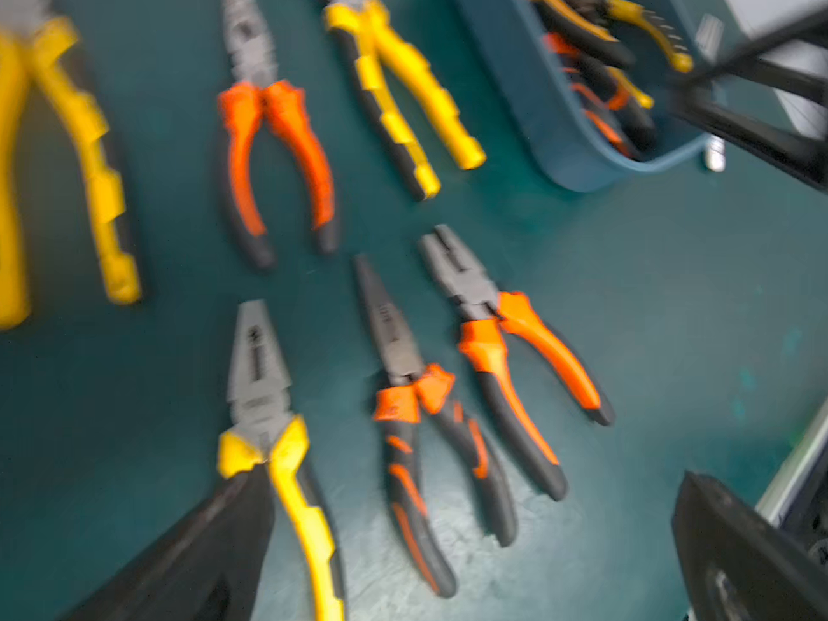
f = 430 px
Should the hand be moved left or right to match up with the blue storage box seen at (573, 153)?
right
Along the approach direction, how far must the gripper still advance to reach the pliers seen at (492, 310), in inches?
6.0
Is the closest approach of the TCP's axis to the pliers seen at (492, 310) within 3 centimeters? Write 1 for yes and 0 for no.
0
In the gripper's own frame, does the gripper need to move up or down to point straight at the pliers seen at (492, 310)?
down
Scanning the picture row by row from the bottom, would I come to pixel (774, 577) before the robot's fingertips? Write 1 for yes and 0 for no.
1
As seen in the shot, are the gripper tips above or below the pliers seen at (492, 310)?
below
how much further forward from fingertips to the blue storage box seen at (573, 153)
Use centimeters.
21.6
